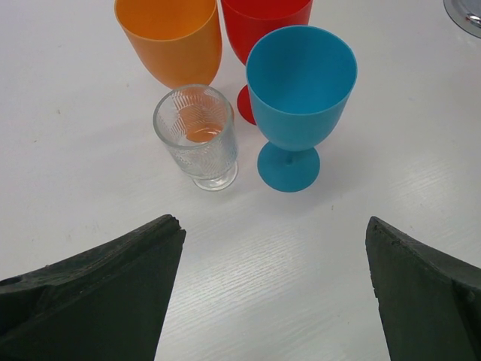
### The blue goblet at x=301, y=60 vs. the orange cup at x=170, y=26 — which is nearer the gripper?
the blue goblet

